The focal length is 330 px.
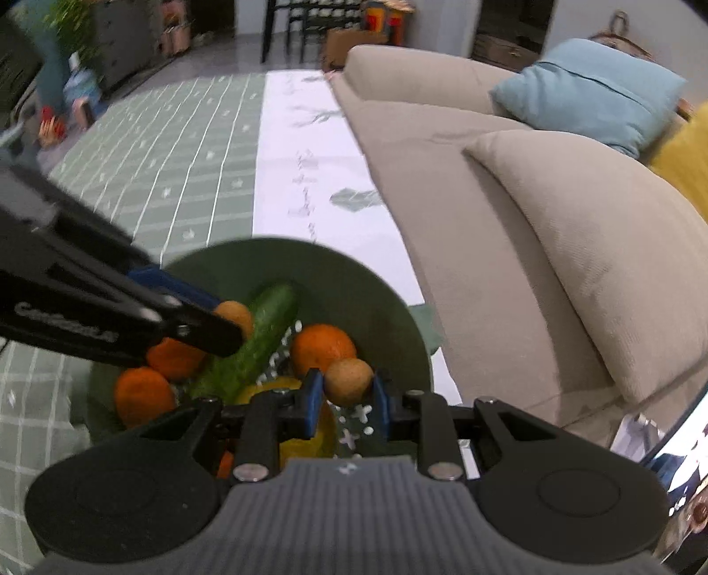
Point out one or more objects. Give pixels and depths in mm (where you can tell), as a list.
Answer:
- white printed runner (305, 177): 410 mm
- green checked cloth (177, 146): 458 mm
- bowl (354, 283): 216 mm
- cucumber (252, 350)

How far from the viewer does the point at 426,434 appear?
0.237 ft

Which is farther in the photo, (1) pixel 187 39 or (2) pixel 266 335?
(1) pixel 187 39

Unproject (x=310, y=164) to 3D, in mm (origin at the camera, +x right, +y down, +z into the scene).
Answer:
(-54, -185, 430)

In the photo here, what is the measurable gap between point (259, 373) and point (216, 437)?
0.423ft

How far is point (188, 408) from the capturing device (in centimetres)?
8.2

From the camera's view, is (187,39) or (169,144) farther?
(187,39)

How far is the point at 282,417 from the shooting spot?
9.2cm

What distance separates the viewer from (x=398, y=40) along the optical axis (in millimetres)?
2024

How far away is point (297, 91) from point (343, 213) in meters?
0.479

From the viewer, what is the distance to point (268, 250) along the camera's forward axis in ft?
0.730

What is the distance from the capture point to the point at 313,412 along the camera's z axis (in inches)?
3.92

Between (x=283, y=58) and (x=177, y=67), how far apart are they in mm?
1136

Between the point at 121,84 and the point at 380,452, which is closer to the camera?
the point at 380,452

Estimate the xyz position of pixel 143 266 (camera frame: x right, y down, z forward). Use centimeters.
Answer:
(-10.3, -1.6, 14.3)

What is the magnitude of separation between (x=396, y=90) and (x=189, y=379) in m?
0.774

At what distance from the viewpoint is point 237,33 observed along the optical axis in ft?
10.929

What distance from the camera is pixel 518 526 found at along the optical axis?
1.53 inches
